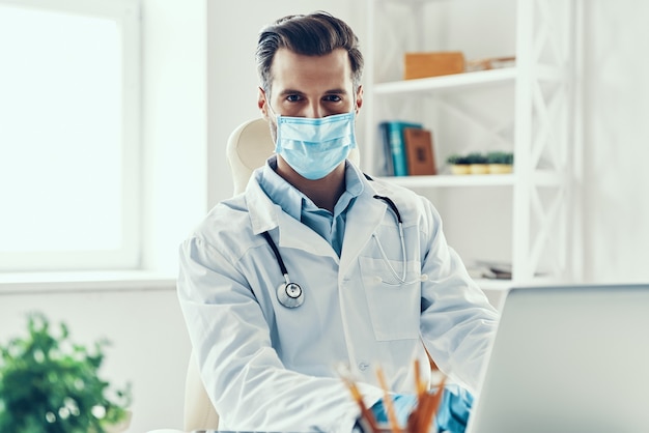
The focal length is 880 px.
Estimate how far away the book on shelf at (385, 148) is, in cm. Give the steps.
Edge pixels: (382, 121), (387, 176)
Real size ≈ 21.4 cm
Size in pixels = √((387 - 382)² + (176 - 121)²) = 55 px
Distance = focal length × real size / size in pixels = 880 × 21.4 / 55 = 342.4 cm
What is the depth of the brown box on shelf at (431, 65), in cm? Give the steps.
Edge pixels: (404, 66), (465, 64)
Real size ≈ 22.7 cm
Size in pixels = √((465 - 404)² + (66 - 64)²) = 61 px
Distance = focal length × real size / size in pixels = 880 × 22.7 / 61 = 327.5 cm
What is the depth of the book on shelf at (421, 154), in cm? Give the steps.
Edge pixels: (417, 127), (422, 175)
Real size ≈ 18.2 cm
Size in pixels = √((422 - 417)² + (175 - 127)²) = 48 px
Distance = focal length × real size / size in pixels = 880 × 18.2 / 48 = 333.7 cm
